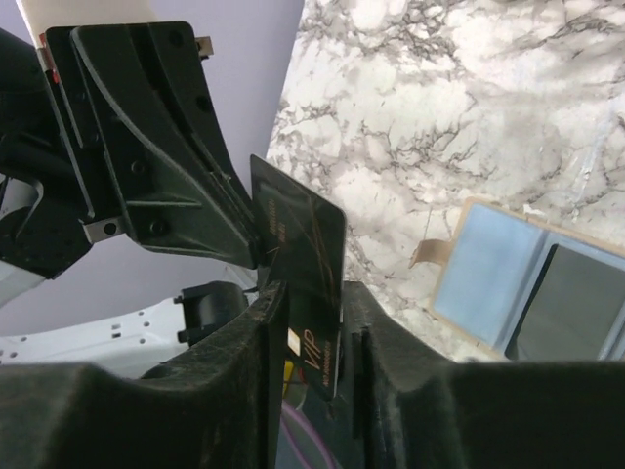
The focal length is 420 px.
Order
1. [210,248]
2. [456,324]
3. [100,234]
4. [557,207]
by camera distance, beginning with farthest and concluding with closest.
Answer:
[456,324]
[557,207]
[100,234]
[210,248]

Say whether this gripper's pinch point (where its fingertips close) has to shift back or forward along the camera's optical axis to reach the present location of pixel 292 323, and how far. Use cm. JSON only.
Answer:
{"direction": "forward", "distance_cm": 2.2}

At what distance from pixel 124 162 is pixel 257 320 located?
0.131 meters

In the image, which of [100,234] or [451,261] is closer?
[100,234]

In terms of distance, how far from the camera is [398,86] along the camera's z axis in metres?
0.438

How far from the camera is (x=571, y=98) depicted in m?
0.279

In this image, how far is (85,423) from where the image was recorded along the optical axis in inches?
1.35

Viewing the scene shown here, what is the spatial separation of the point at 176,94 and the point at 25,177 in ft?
0.467

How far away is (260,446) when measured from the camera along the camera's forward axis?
3.58 inches

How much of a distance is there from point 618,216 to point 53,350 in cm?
48.2

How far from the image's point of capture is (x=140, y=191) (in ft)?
0.672

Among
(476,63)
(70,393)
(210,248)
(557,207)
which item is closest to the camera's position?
(70,393)

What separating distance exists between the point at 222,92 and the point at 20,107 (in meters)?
0.474

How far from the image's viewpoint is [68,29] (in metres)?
0.182

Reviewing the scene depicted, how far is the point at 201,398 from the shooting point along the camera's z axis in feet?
0.171

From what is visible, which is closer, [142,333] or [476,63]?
[476,63]

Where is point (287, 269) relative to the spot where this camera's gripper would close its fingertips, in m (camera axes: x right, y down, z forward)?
(-0.011, -0.006, 0.013)

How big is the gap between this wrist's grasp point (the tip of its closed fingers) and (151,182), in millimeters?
106

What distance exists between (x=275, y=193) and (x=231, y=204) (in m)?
0.030

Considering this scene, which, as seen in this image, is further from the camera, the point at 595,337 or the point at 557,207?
the point at 557,207

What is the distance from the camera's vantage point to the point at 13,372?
0.114 feet

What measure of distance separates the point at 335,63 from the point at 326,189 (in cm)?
17.0

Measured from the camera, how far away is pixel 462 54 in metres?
0.368

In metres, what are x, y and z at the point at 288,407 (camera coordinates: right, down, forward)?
(-0.030, 0.222, 0.541)

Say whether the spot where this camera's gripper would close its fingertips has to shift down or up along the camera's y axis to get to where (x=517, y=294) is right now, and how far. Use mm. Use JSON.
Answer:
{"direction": "down", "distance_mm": 22}

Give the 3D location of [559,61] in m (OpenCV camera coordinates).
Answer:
(0.176, -0.123, 0.290)

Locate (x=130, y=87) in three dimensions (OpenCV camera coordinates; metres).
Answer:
(-0.077, -0.062, 0.183)
